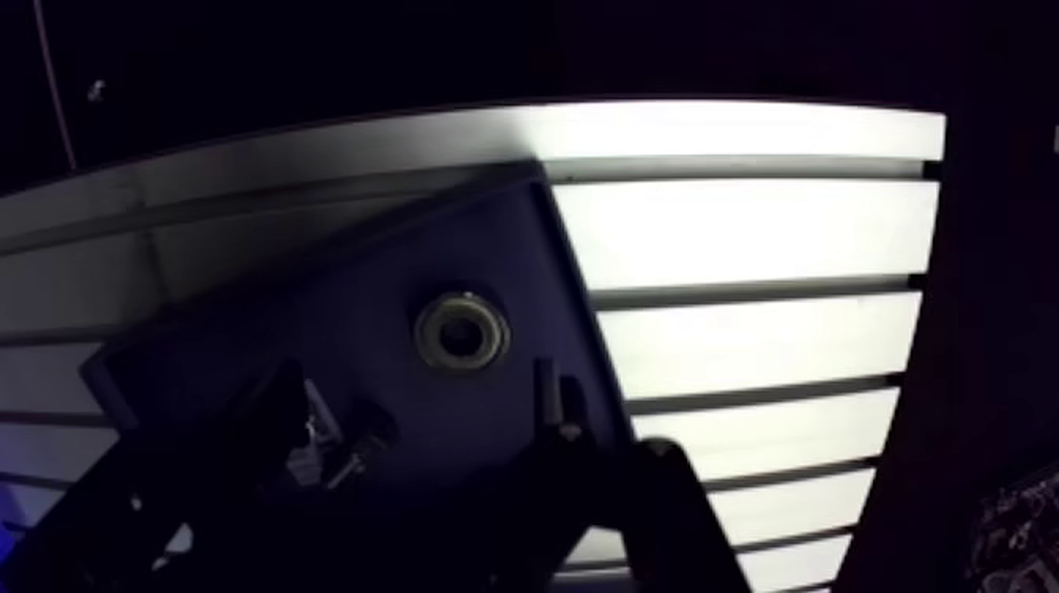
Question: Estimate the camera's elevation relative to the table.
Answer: 8.2 in

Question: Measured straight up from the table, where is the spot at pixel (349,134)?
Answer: 0.0 in

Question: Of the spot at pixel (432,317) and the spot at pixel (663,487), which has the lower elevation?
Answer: the spot at pixel (432,317)

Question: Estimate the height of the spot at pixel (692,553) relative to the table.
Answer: 5.5 in

